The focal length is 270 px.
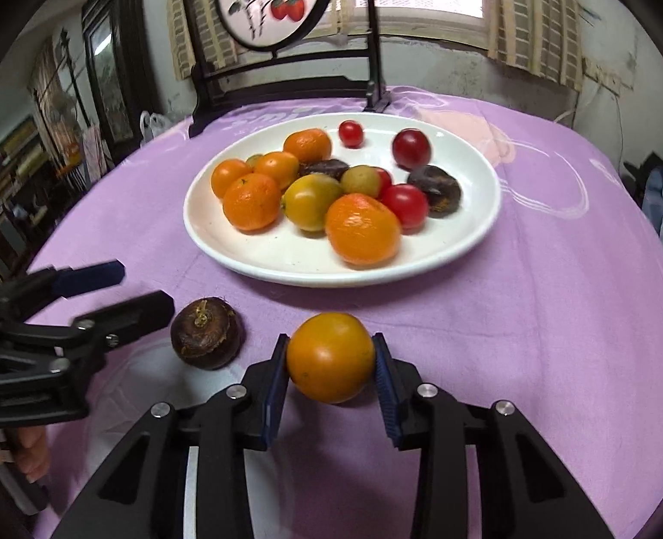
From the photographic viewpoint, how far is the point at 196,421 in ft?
0.214

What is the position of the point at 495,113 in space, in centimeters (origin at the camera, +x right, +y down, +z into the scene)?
(26.5, -25.6, 31.4)

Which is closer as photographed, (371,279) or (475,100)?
(371,279)

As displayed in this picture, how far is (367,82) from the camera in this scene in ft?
1.085

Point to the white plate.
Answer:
(294, 269)

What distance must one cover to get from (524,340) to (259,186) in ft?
0.633

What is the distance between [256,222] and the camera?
0.576 feet

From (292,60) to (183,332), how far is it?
422 mm

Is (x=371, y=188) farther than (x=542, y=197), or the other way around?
(x=542, y=197)

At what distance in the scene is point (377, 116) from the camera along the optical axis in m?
0.268

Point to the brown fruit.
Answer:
(206, 332)

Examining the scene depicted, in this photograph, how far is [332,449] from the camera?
0.099 metres

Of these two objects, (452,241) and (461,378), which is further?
(452,241)

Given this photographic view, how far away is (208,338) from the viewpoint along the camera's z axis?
12.2 cm

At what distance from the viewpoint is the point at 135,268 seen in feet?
0.618

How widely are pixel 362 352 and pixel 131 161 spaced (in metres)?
0.519

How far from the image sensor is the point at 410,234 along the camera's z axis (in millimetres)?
172

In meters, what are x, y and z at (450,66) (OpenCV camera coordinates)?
(0.418, -0.720, 0.658)

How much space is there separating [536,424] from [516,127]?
385 millimetres

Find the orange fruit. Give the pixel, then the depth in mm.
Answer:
[330, 357], 95 mm
